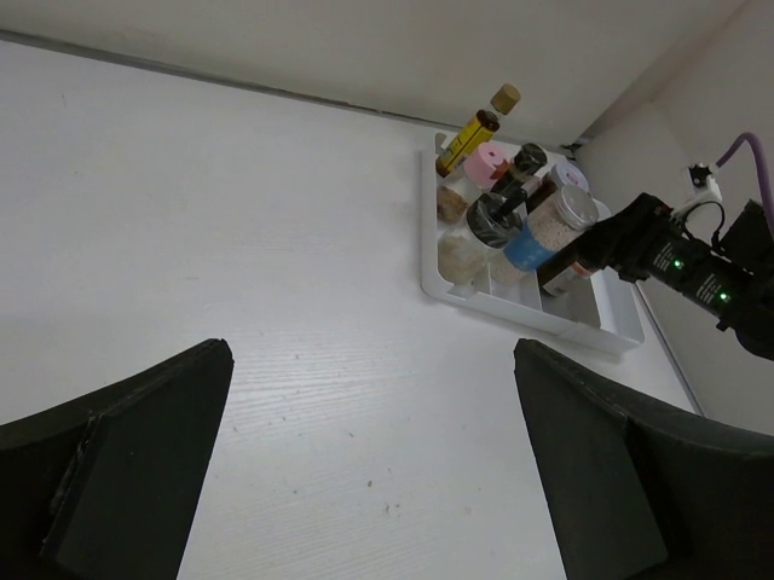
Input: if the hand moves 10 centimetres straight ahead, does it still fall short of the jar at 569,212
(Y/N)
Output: Y
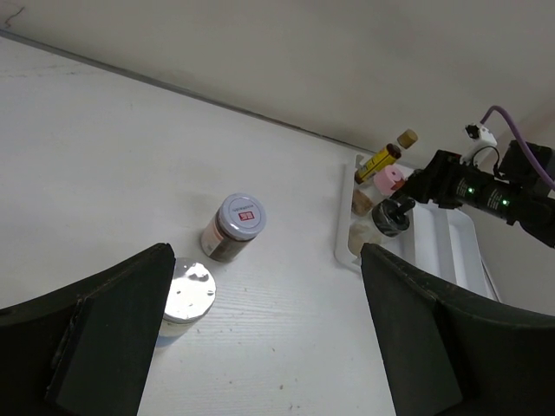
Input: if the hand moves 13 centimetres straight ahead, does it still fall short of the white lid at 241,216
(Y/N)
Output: Y
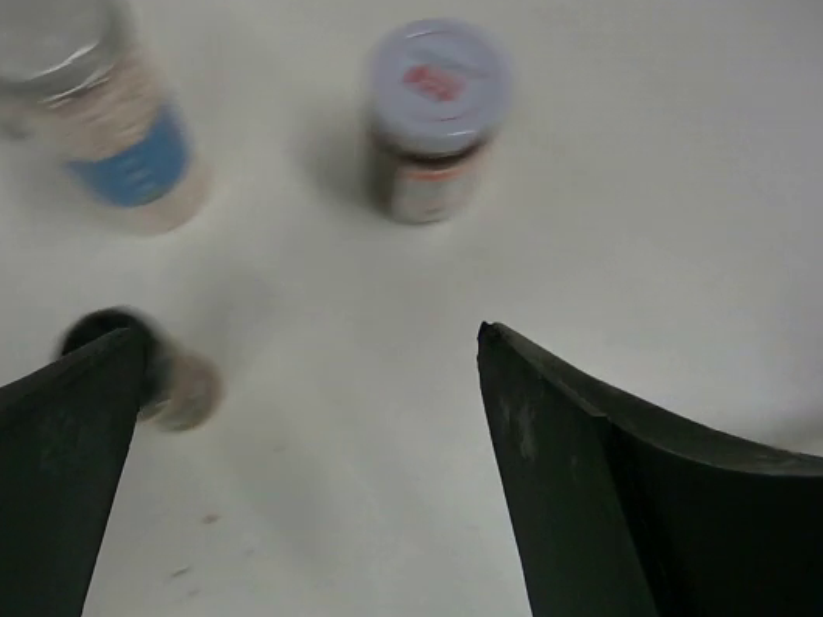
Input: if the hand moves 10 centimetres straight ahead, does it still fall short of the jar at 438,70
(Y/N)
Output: Y
